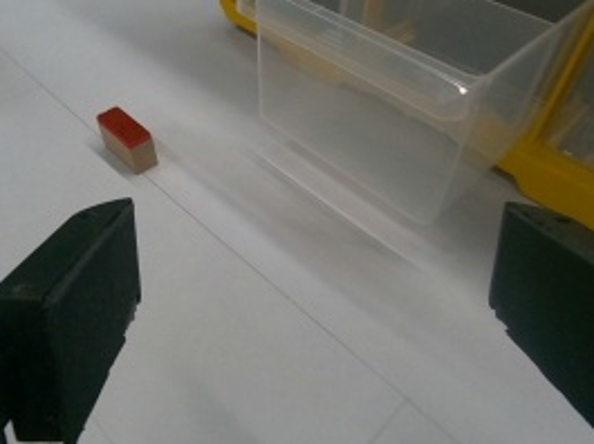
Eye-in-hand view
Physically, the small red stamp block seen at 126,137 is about 4.2 centimetres in length.
